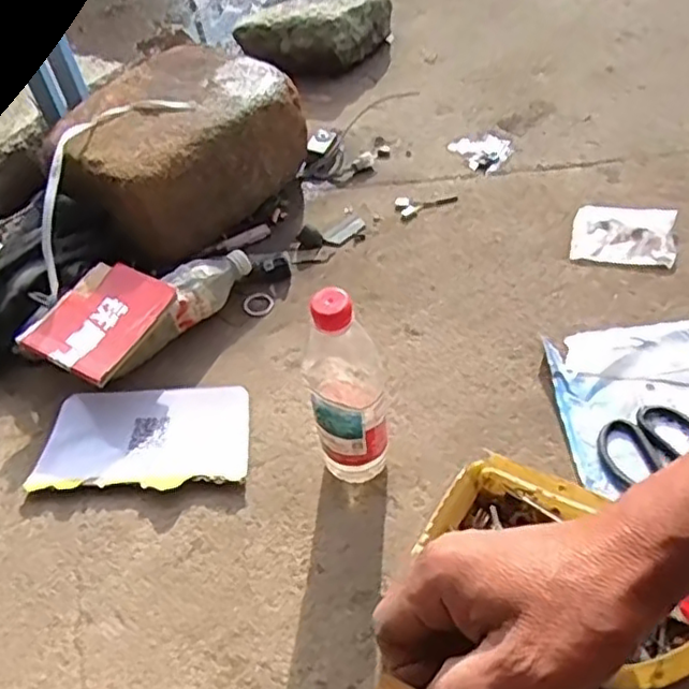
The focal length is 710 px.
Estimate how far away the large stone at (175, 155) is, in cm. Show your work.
Opposite edges: (101, 206), (279, 69)
Physical size ≈ 29.1 cm
Size in the image = √((279 − 101)² + (206 − 69)²) = 225 px
Depth = focal length × physical size / size in the image = 710 × 29.1 / 225 = 91.8 cm
